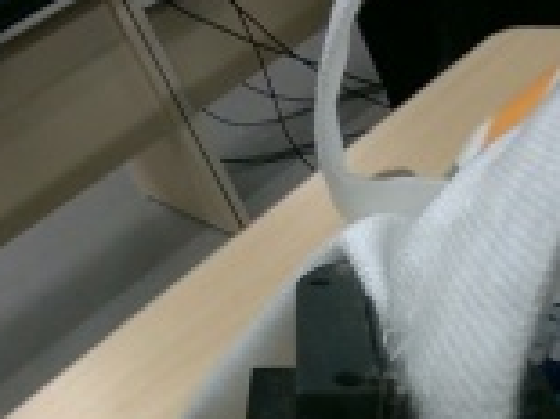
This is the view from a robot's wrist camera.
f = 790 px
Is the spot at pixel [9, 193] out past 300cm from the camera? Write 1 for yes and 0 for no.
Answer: 0
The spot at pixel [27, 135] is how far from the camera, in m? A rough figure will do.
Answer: Roughly 1.76m.
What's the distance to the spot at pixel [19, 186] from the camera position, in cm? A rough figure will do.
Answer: The camera is 177cm from the spot at pixel [19, 186].
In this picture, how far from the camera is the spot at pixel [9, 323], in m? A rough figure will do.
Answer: Roughly 2.23m.
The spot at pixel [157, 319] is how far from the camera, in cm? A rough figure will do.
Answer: About 58cm from the camera.
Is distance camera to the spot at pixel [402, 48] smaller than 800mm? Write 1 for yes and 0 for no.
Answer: 0
